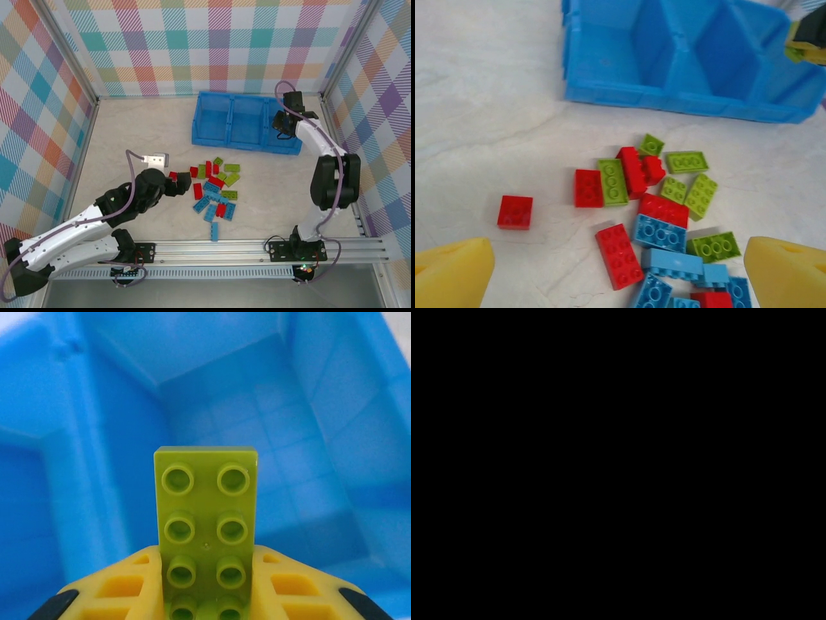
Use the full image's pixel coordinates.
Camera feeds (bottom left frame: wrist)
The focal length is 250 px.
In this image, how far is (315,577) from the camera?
0.222ft

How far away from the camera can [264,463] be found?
0.713 feet

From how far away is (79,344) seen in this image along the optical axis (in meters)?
0.147

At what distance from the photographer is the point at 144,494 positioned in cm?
15.4

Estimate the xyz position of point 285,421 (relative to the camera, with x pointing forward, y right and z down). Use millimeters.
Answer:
(216, 72, -39)

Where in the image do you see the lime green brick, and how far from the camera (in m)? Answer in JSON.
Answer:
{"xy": [205, 530], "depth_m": 0.080}

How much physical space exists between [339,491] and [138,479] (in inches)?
6.10

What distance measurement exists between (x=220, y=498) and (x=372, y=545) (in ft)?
0.520

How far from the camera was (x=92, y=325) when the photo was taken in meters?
0.158

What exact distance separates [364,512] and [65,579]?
0.909 ft

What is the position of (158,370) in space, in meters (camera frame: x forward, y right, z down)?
(0.229, -0.040, -0.088)

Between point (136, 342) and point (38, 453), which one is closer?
point (136, 342)

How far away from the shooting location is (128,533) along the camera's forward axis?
0.126m

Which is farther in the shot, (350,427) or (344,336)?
(350,427)

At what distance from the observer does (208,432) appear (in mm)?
233

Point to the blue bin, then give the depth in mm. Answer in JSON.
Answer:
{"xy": [96, 473], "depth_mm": 133}

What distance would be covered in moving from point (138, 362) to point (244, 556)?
7.28 inches

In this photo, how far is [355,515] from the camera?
0.192 metres

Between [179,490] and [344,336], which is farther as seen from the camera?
[344,336]
